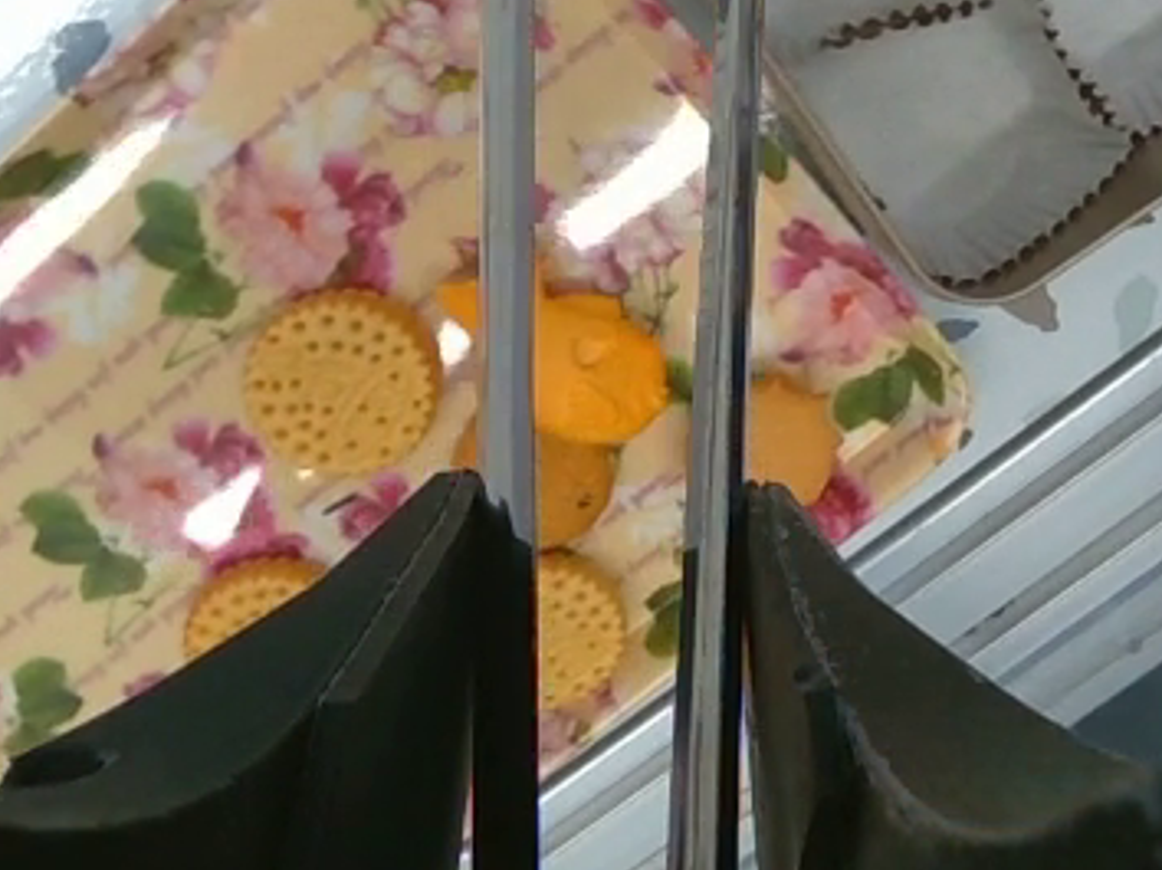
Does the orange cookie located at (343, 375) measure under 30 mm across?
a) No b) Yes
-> a
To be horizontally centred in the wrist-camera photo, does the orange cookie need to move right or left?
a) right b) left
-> a
